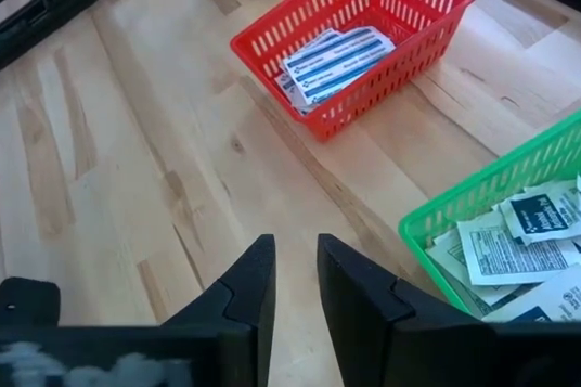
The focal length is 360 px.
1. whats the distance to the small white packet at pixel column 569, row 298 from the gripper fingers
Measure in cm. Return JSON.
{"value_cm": 14.2}
